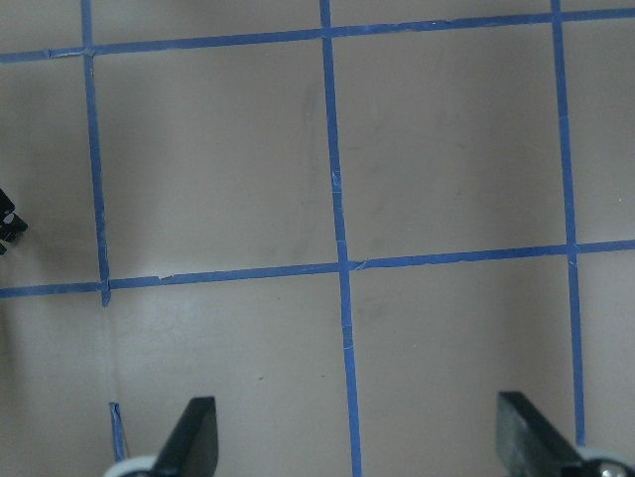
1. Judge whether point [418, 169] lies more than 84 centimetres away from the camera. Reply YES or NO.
NO.
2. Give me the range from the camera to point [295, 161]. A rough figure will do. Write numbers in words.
Forty-seven centimetres.
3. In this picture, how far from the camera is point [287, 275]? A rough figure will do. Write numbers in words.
Forty-eight centimetres.
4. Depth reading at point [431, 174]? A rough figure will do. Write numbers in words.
Forty-eight centimetres.
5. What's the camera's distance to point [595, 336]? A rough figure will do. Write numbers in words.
Forty-eight centimetres.
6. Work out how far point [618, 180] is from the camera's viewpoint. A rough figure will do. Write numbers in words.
Forty-eight centimetres.
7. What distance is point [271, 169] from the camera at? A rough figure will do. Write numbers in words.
Forty-seven centimetres.
